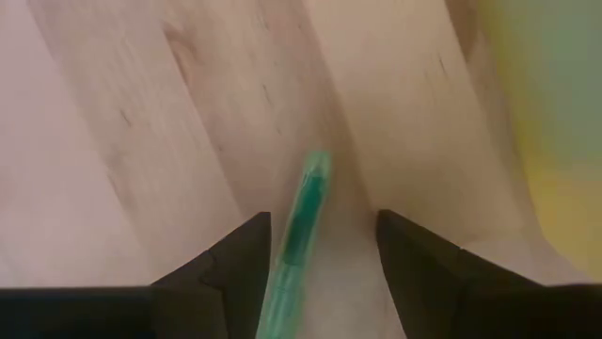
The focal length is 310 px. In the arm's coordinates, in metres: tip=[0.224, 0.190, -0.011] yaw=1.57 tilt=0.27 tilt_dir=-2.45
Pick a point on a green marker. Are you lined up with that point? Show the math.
Green marker: pixel (299, 236)
Spot straight below the gripper: (329, 218)
Gap right in the image ≈ -0.011 m
Gap up in the image ≈ -0.008 m
Image right, in the arm's axes = (cos(yaw), sin(yaw)) = (cos(1.57), sin(1.57)) = (0.001, 1.000)
Image up, in the arm's axes = (-sin(yaw), cos(yaw)) = (-1.000, 0.001)
Move = gap right * image right + gap up * image up = -0.011 * (0.001, 1.000) + (-0.008) * (-1.000, 0.001) = (0.008, -0.011) m
Target = tip + move = (0.224, 0.190) + (0.008, -0.011) = (0.232, 0.179) m
Distance to move = sqrt(0.008^2 + (-0.011)^2) = 0.014 m
Lined up (within 0.02 m)? 0.014 < 0.02, so yes
